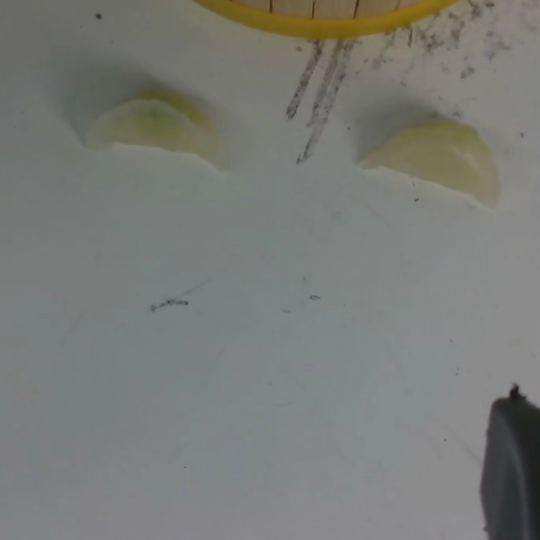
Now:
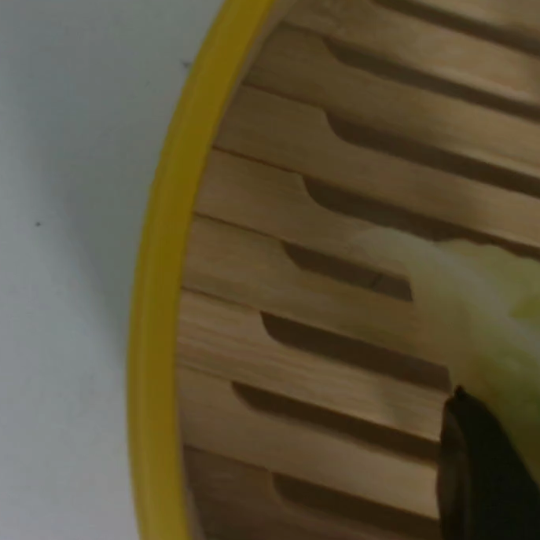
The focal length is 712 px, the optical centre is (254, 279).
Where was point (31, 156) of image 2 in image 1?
out of view
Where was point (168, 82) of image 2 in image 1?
out of view
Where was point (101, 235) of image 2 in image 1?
out of view
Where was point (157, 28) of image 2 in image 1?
out of view
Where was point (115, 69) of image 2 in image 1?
out of view
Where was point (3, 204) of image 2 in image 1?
out of view
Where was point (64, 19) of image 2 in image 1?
out of view
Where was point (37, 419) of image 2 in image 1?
out of view
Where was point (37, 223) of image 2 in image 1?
out of view
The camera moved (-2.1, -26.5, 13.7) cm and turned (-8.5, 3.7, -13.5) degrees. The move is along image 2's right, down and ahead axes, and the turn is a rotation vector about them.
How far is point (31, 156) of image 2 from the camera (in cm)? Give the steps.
In image 1: out of view, so can't triangulate
Depth by eye ≈ 17.5 cm
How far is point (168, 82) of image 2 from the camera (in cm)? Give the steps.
In image 1: out of view, so can't triangulate
Depth by eye ≈ 17.8 cm
